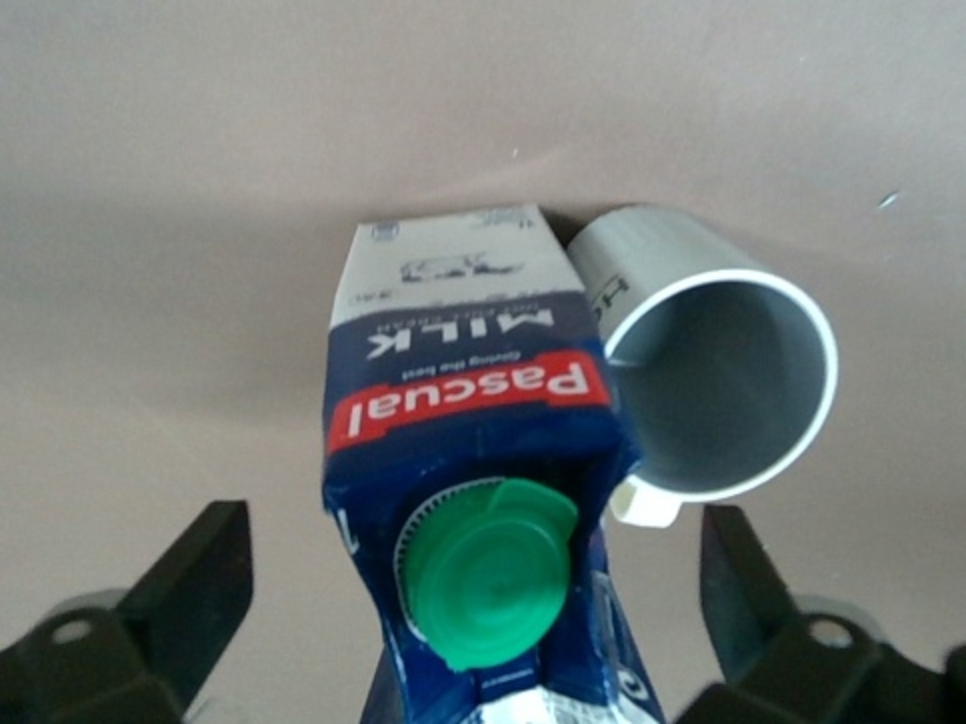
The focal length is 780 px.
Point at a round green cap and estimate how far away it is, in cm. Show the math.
Position in the image: (485, 581)
Edge pixels: (474, 667), (497, 482)
Size in pixels = √((497 - 474)² + (667 - 482)²) = 186 px
True size ≈ 3.7 cm
Depth = focal length · true size / size in pixels = 780 · 3.7 / 186 = 15.5 cm
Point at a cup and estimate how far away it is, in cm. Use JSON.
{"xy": [721, 351], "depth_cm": 31.1}
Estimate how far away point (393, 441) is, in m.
0.156
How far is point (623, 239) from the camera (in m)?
0.288
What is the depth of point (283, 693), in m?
0.380
